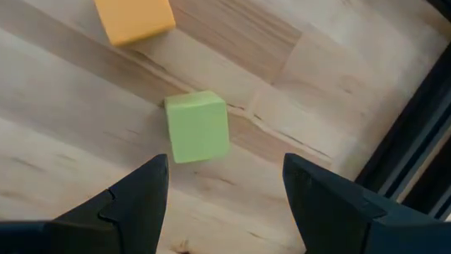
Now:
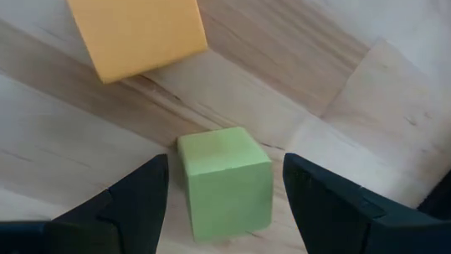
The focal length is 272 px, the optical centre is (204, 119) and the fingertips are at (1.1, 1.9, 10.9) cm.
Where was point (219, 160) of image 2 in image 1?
[190, 103]
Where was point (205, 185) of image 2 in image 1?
[180, 117]
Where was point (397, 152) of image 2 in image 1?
[338, 115]
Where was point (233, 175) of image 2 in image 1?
[199, 111]
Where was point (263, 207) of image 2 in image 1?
[221, 135]
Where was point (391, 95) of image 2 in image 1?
[326, 68]
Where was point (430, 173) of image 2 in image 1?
[371, 134]
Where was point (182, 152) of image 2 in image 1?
[166, 105]
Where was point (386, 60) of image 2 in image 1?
[318, 42]
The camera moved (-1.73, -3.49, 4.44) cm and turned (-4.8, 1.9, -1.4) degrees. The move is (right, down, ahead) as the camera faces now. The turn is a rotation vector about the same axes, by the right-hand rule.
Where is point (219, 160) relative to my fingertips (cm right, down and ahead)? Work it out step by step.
Same point in image 1: (190, 103)
Lens distortion: small
Without the rotation = (190, 103) rotated by (4.8, -1.9, 1.4) degrees = (181, 79)
Disparity in y = 79 - 160 = -81 px
Pixels from centre = 79 - 119 = -40 px
Depth = (focal length × move down - pixels from centre × move ahead) / disparity = (272 × (-3.49) - (-40) × 4.44) / (-81) = (-949.28 - (-177.6)) / (-81) = -771.68 / (-81) = 9.5 cm
Right of the camera = (x - centre x) × depth / focal length = (219 - 204) × 9.5 / 272 = 0.5 cm
Down from the camera = (y - centre y) × depth / focal length = (160 - 119) × 9.5 / 272 = 1.4 cm
Offset = (right, down, depth) - fingertips = (0.5, 1.4, 9.5) - (1.1, 1.9, 10.9) = (-0.6, -0.5, -1.4) cm
Between the fingers? yes
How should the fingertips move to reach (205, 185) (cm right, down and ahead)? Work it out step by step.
Same point in image 1: (180, 117)
Lens distortion: small
Without the rotation = (180, 117) rotated by (4.8, -1.9, 1.4) degrees = (171, 93)
Disparity in y = 93 - 185 = -92 px
Pixels from centre = 93 - 119 = -26 px
Depth = (focal length × move down - pixels from centre × move ahead) / disparity = (272 × (-3.49) - (-26) × 4.44) / (-92) = (-949.28 - (-115.44)) / (-92) = -833.84 / (-92) = 9.1 cm
Right of the camera = (x - centre x) × depth / focal length = (205 - 204) × 9.1 / 272 = 0.0 cm
Down from the camera = (y - centre y) × depth / focal length = (185 - 119) × 9.1 / 272 = 2.2 cm
Offset = (right, down, depth) - fingertips = (0.0, 2.2, 9.1) - (1.1, 1.9, 10.9) = (-1.1, 0.3, -1.8) cm
Between the fingers? yes
